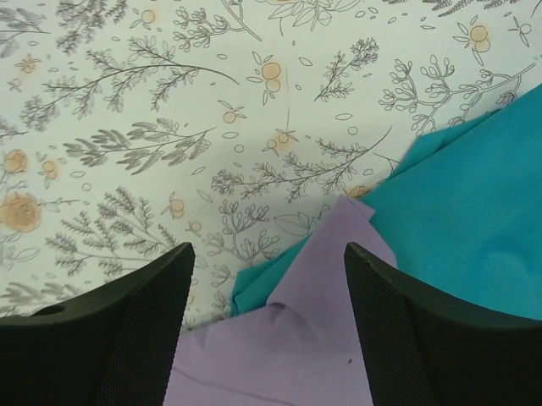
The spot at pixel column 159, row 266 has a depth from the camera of 11.1 centimetres.
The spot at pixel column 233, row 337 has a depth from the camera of 23.0 centimetres.
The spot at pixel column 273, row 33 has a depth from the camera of 22.4 centimetres.
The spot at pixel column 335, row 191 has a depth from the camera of 23.2 centimetres.
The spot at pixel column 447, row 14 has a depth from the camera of 21.7 centimetres.
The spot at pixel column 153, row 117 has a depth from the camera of 23.5 centimetres.
